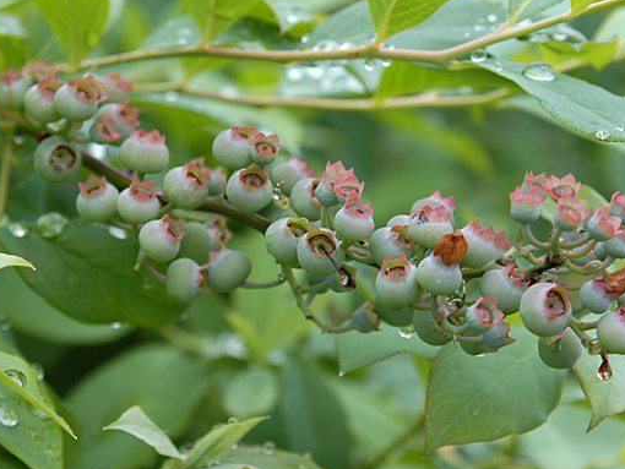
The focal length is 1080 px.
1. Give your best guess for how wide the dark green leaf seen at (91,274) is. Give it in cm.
Around 2cm across.
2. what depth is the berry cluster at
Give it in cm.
19cm, roughly.
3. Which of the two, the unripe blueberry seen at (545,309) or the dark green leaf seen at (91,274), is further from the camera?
The dark green leaf is deeper.
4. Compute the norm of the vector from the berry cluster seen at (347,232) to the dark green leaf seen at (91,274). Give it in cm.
It comes to 7cm.
